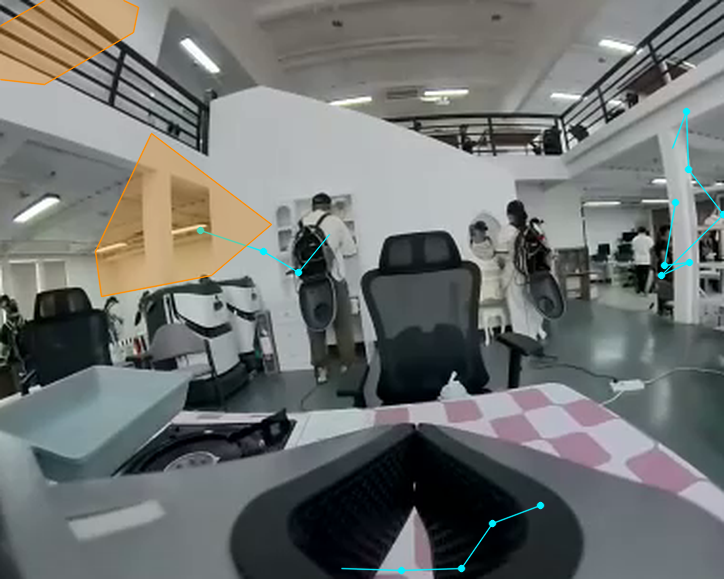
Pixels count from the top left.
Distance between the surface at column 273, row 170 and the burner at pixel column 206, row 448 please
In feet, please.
Around 12.3 feet

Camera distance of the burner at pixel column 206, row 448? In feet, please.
Around 1.1 feet

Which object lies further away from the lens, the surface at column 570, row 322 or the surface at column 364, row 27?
The surface at column 364, row 27

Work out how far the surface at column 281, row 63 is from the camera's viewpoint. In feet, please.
Around 19.5 feet

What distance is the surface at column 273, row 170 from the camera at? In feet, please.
Around 11.6 feet

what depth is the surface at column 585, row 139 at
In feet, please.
Around 11.0 feet

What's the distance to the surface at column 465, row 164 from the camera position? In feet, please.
Around 10.5 feet

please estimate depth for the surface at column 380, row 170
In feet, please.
Around 10.9 feet

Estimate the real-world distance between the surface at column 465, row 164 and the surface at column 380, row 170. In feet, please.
Around 3.4 feet

